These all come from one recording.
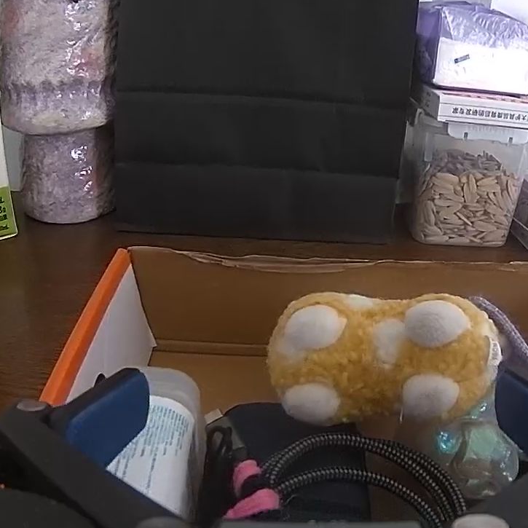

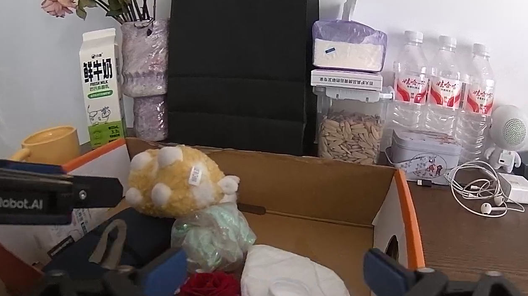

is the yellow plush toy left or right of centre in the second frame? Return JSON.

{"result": "left"}

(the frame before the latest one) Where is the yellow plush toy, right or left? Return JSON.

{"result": "right"}

